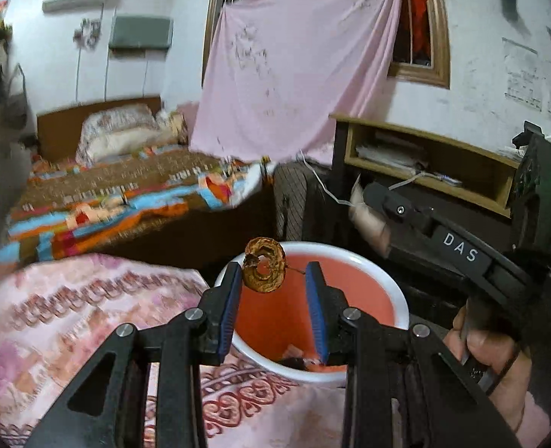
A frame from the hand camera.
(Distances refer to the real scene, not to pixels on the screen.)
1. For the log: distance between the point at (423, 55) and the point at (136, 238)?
128.9 cm.
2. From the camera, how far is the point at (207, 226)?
74.2 cm.
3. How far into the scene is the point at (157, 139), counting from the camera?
174.7 cm.
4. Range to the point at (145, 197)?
79.2 cm.
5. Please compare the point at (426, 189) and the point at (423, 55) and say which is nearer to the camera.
The point at (426, 189).
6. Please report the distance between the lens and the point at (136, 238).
56.5 cm.
